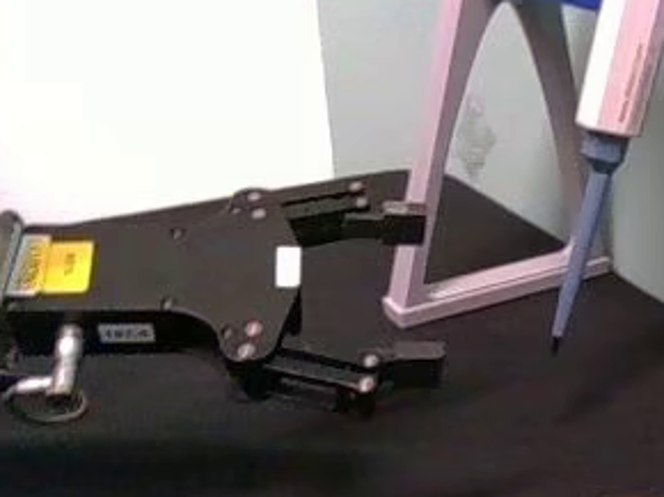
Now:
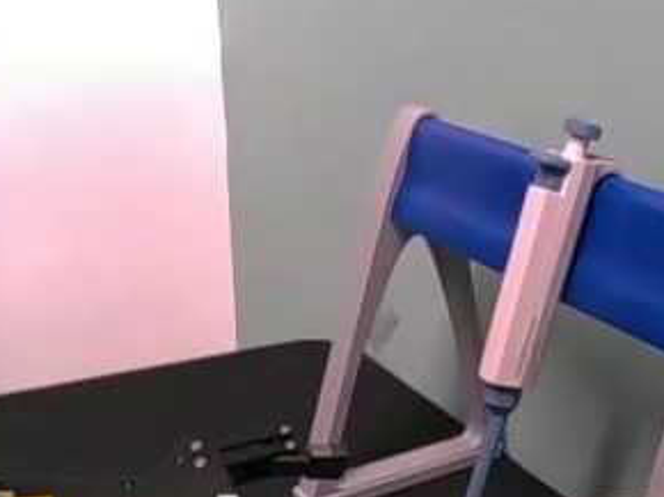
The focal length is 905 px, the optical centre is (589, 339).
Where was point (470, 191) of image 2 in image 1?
out of view
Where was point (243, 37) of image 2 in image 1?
out of view
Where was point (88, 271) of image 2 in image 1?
[180, 114]
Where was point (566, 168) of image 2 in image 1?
out of view
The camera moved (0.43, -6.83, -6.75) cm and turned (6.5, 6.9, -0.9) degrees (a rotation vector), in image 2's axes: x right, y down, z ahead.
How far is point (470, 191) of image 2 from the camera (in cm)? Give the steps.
In image 1: out of view, so can't triangulate
Estimated depth ≈ 52.1 cm
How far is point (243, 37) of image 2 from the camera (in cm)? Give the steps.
In image 1: out of view, so can't triangulate
Estimated depth ≈ 95.8 cm
